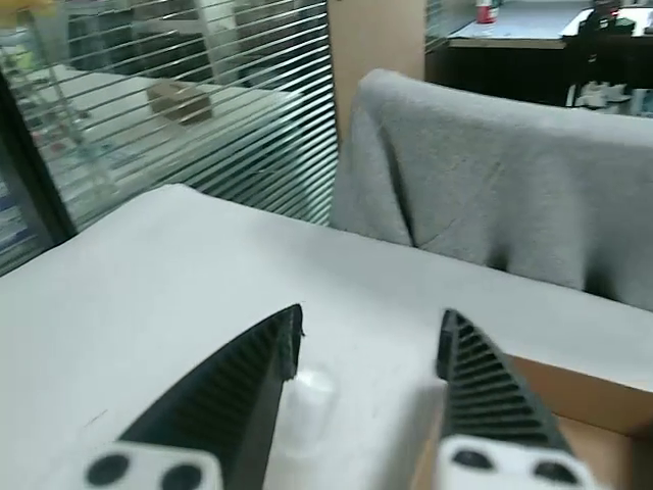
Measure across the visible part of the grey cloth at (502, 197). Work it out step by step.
Real size ≈ 17.7 cm
Edges: (490, 266), (519, 102)
Apparent size = √((519 - 490)² + (266 - 102)²) = 167 px
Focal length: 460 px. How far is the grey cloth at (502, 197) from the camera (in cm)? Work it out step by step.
Distance = focal length · real size / apparent size = 460 · 17.7 / 167 = 48.8 cm
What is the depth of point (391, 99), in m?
0.473
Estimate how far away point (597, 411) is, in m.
0.346
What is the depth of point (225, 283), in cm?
53.9
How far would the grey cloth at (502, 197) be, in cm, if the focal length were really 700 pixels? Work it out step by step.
Distance = focal length · real size / apparent size = 700 · 17.7 / 167 = 74.2 cm
